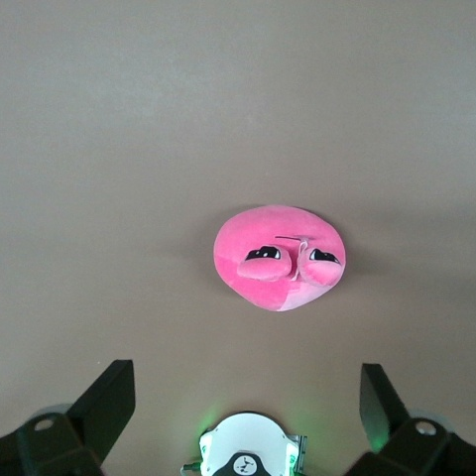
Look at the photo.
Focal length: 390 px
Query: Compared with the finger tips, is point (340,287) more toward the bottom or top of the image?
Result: top
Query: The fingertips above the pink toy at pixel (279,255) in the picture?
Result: no
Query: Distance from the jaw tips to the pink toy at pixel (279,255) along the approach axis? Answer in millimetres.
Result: 281
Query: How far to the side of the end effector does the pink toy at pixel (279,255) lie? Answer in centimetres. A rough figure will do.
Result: right 2
